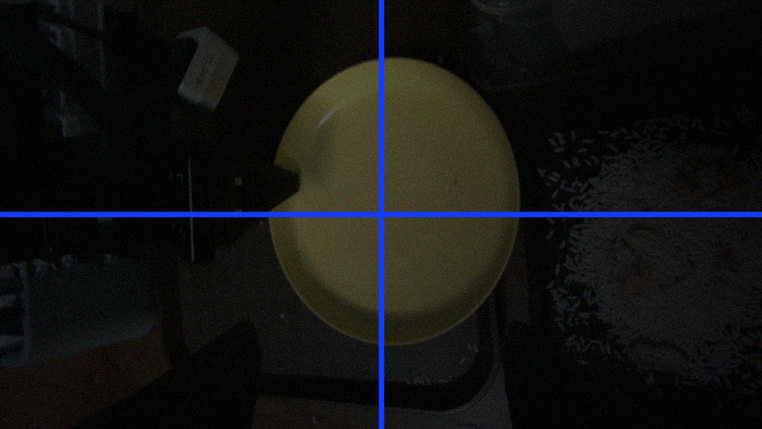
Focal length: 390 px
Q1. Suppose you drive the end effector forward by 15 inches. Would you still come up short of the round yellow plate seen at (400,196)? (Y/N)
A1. N

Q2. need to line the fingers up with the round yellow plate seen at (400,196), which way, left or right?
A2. Hmm, right.

